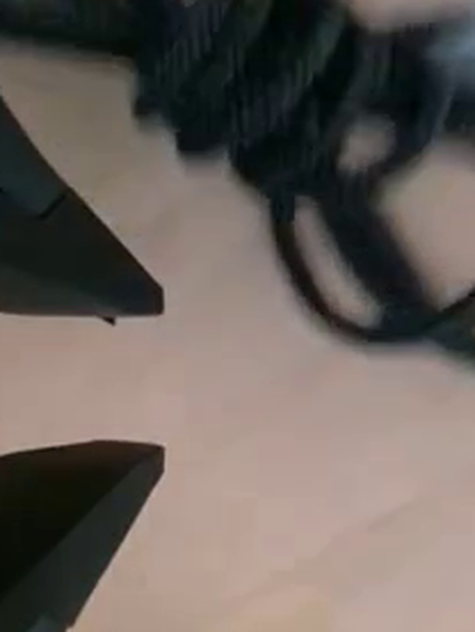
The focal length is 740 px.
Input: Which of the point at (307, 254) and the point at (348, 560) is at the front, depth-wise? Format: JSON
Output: {"answer": "point at (307, 254)"}
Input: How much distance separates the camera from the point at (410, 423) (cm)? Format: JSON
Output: {"answer_cm": 18.2}
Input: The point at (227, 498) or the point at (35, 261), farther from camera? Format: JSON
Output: {"answer": "point at (227, 498)"}
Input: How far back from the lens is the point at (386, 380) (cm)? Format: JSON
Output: {"answer_cm": 17.7}
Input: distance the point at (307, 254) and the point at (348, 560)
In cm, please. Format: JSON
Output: {"answer_cm": 8.5}
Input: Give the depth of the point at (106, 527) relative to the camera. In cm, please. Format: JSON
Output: {"answer_cm": 8.8}
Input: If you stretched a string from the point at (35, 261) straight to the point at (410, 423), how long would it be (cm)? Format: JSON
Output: {"answer_cm": 13.3}
